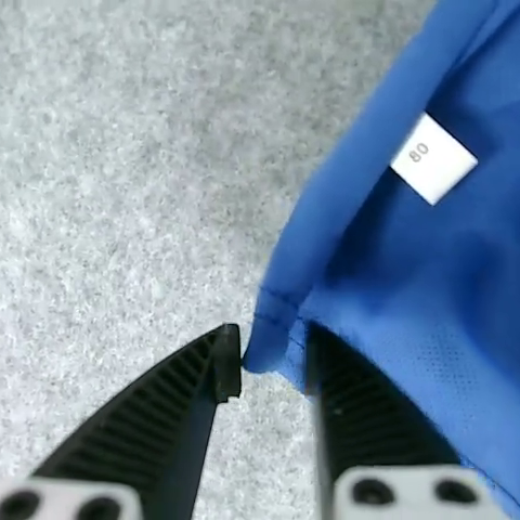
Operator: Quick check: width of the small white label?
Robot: 1.6 cm
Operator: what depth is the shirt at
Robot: 12.3 cm
